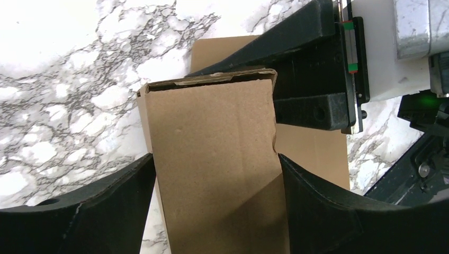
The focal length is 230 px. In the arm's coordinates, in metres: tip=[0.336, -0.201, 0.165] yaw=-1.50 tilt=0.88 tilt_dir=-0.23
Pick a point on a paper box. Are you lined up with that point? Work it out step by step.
Paper box: at (212, 121)
Going straight down, the gripper lands at: (215, 158)
Offset right in the image ≈ -0.014 m
Offset up in the image ≈ 0.024 m
Image right, in the arm's axes = (cos(yaw), sin(yaw)) = (cos(-1.50), sin(-1.50)) = (0.071, -0.997)
Image up, in the arm's axes = (-sin(yaw), cos(yaw)) = (0.997, 0.071)
Move = offset right × image right + offset up × image up = -0.014 × (0.071, -0.997) + 0.024 × (0.997, 0.071) = (0.023, 0.016) m
Goal = tip + move = (0.336, -0.201) + (0.023, 0.016) = (0.359, -0.185) m
Length of the move = √(0.023² + 0.016²) = 0.028 m
Lined up (within 0.02 m)? 0.028 ≥ 0.02, so no
